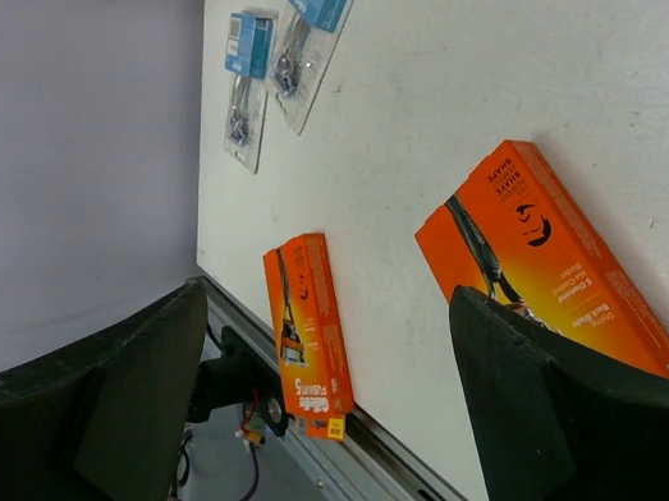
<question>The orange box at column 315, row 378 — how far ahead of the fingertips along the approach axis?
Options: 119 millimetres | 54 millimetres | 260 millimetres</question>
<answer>119 millimetres</answer>
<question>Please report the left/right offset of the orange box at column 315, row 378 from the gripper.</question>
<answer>Left by 10 millimetres</answer>
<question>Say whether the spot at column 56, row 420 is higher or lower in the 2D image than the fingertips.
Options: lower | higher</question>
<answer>lower</answer>
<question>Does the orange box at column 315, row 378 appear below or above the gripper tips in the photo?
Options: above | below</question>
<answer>below</answer>
